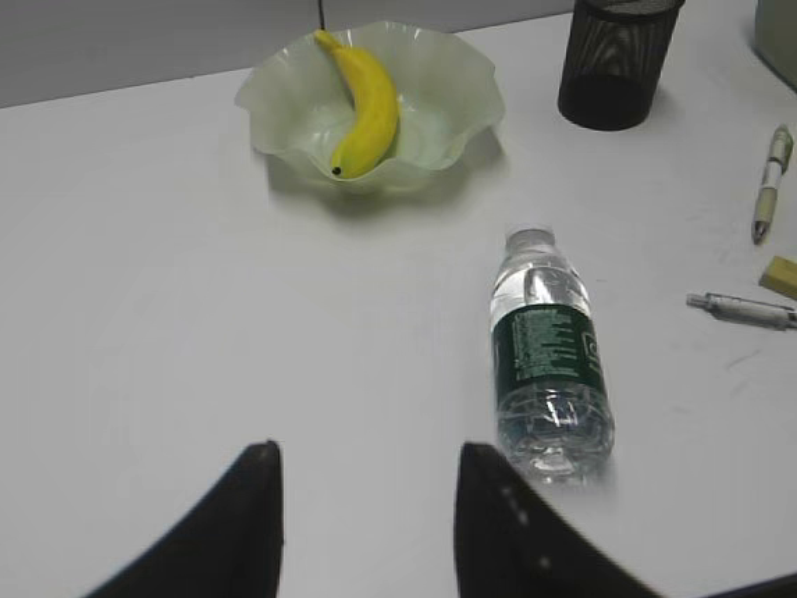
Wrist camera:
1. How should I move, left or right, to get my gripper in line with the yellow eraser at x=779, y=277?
right
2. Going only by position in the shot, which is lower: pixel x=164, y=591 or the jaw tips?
pixel x=164, y=591
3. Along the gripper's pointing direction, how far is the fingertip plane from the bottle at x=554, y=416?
0.21 m
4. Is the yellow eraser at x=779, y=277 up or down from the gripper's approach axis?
down
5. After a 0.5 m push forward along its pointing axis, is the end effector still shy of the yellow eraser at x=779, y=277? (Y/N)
N
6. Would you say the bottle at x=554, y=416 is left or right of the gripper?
right
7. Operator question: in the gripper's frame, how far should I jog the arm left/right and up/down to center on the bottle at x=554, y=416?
right 0.10 m, then down 0.10 m
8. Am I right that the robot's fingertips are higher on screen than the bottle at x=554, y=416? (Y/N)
N
